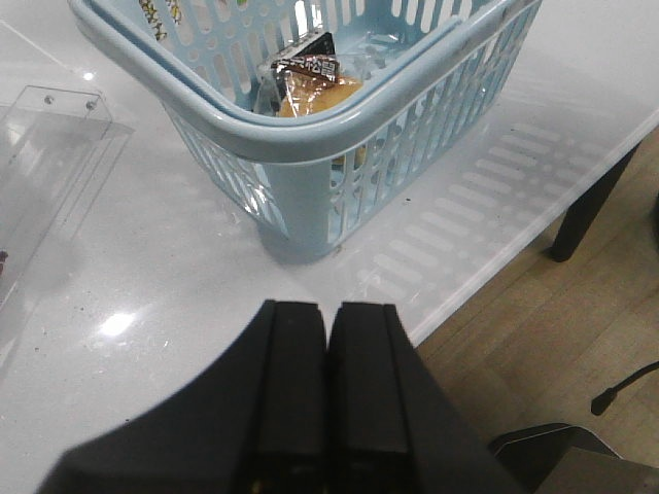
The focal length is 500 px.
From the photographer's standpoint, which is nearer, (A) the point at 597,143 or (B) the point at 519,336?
(A) the point at 597,143

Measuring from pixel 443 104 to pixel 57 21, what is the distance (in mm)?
481

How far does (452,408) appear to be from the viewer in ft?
0.27

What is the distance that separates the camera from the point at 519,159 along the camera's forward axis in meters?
0.45

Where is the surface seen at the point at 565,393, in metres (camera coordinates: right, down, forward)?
(0.497, 0.358, 1.075)

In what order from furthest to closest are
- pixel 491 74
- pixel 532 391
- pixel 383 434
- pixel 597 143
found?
pixel 532 391, pixel 597 143, pixel 491 74, pixel 383 434

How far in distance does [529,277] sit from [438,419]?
123.4cm

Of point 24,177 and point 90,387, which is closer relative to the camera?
point 90,387

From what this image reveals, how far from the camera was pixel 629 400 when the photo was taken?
41.45 inches

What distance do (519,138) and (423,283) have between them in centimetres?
17.6

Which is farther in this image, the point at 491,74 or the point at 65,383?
the point at 491,74

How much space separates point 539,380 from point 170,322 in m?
0.94

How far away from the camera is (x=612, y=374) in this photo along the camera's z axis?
108.9 centimetres

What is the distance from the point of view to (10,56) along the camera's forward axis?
1.840ft

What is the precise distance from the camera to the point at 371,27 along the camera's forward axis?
539 millimetres

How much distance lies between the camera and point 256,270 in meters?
0.41

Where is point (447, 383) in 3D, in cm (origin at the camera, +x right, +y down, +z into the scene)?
(25.5, 34.6, 110.3)

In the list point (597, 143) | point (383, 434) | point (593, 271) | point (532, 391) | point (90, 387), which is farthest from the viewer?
point (593, 271)

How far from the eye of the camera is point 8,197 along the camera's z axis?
45.6 cm

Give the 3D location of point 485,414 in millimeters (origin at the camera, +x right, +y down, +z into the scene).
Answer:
(325, 398, 1065)

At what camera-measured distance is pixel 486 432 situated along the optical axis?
3.429 feet

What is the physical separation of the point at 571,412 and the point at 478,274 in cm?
84.0
